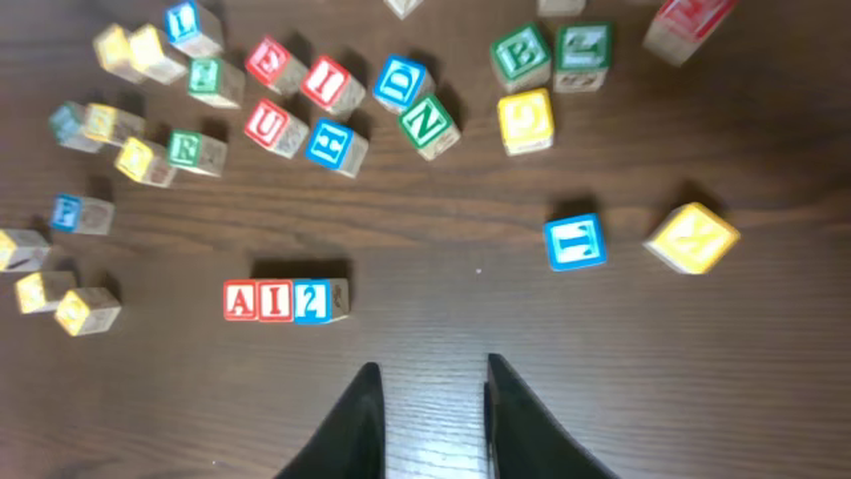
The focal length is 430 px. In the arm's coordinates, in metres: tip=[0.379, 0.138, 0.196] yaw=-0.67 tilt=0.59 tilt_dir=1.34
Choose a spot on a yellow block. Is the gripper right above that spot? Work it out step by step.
Yellow block: pixel (527, 124)
Where the gripper would land: (505, 317)
Gap right in the picture ≈ 0.018 m
Gap up in the picture ≈ 0.123 m
Picture right, in the arm's axes = (cos(yaw), sin(yaw)) = (cos(-0.67), sin(-0.67)) = (0.784, -0.621)
Picture up, in the arm's axes = (-sin(yaw), cos(yaw)) = (0.621, 0.784)
Move = gap right × picture right + gap up × picture up = 0.018 × (0.784, -0.621) + 0.123 × (0.621, 0.784) = (0.090, 0.085) m
New position = tip + move = (0.379, 0.138) + (0.090, 0.085) = (0.469, 0.223) m
Length of the move = √(0.090² + 0.085²) = 0.124 m
Lined up (within 0.02 m)? 0.124 ≥ 0.02, so no
